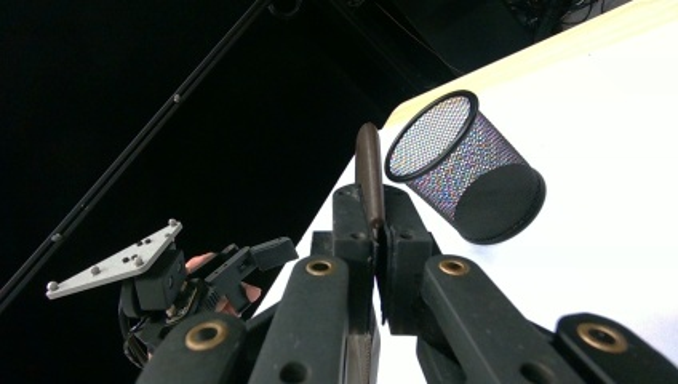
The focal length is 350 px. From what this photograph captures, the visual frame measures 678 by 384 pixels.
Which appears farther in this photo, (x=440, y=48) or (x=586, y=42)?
(x=440, y=48)

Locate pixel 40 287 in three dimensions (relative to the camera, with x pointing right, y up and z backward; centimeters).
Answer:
(-84.9, -27.4, -98.5)

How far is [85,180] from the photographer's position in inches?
40.45

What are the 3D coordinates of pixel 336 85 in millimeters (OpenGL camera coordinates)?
(-7, 458, -1507)

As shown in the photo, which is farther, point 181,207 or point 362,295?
point 181,207

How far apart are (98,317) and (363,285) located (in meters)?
1.263

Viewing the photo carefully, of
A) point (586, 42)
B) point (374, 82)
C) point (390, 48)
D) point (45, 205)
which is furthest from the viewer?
point (374, 82)

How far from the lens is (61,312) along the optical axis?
1.010 meters

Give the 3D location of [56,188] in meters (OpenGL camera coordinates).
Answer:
(-0.813, 0.009, -0.996)

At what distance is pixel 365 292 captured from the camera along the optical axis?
0.082 meters

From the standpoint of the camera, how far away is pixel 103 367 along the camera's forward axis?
1.062 m

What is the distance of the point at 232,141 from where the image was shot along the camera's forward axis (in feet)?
4.124

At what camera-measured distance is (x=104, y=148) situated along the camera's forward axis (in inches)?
41.30

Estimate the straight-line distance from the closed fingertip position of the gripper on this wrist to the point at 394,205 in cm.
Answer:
1.4

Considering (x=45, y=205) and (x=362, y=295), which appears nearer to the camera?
(x=362, y=295)

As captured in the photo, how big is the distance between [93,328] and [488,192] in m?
1.237

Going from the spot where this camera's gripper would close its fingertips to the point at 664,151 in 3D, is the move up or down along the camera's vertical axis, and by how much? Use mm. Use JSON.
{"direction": "up", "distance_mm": 32}

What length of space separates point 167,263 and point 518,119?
350 mm

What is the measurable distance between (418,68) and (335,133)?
46.5 centimetres

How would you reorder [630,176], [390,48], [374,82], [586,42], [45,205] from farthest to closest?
[374,82], [390,48], [45,205], [586,42], [630,176]

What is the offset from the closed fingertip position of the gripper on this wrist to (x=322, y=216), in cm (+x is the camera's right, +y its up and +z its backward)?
(-3.7, -3.8, -49.3)

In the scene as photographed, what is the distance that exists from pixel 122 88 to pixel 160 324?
41.94 inches

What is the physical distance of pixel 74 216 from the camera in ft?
3.331

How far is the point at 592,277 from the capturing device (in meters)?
0.208

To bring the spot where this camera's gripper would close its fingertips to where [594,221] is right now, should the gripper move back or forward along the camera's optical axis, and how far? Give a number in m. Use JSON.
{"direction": "forward", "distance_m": 0.116}

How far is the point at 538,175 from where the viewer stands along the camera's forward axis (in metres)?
0.277

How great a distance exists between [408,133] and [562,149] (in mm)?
126
